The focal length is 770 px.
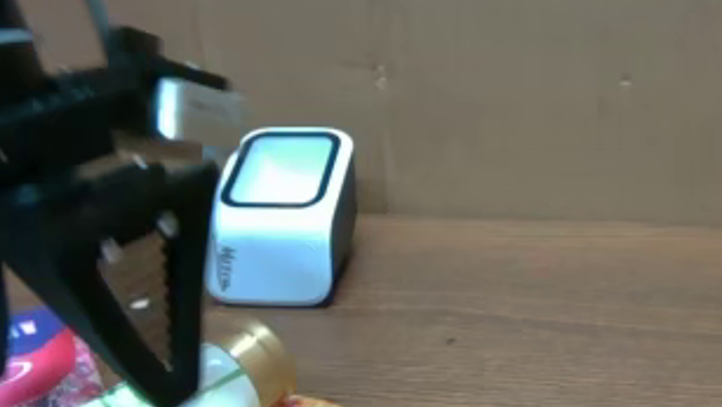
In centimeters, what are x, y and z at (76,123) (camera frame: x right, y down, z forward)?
(-8.2, -2.3, 24.2)

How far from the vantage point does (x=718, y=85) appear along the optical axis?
54.4cm

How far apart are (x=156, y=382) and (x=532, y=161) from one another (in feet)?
1.390

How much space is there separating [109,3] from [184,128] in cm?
42.1

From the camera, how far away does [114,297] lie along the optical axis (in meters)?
0.234

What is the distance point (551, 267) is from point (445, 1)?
21.6cm

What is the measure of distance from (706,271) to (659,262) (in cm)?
3.5

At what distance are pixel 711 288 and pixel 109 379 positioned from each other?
14.81 inches

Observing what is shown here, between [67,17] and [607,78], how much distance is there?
447 mm

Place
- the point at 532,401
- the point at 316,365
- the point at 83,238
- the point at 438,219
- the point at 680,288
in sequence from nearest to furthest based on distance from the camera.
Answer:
the point at 83,238 → the point at 532,401 → the point at 316,365 → the point at 680,288 → the point at 438,219

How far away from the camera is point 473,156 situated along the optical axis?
2.044 ft

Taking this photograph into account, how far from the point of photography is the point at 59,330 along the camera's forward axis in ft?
1.352

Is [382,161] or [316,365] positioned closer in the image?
[316,365]

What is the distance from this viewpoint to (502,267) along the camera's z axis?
553mm

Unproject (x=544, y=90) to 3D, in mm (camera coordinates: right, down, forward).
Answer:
(144, -88, 586)

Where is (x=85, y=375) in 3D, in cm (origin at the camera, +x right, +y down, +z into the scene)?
(-12.5, 8.0, 37.0)

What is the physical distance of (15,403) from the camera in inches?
13.74

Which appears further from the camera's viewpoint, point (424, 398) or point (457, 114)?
point (457, 114)

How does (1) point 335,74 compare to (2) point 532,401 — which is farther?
(1) point 335,74

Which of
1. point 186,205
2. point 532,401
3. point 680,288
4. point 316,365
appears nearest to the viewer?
point 186,205

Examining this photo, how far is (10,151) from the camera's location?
228 millimetres

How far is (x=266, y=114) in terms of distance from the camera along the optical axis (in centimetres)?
66.3

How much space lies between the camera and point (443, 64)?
1.977ft
